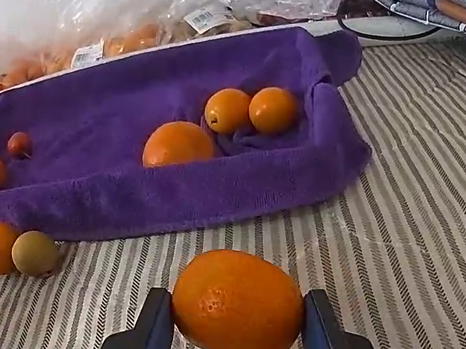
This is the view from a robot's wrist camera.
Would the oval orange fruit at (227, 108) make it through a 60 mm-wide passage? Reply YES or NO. YES
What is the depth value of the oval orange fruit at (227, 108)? 270 mm
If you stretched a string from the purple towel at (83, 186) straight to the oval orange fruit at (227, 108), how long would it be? 109 mm
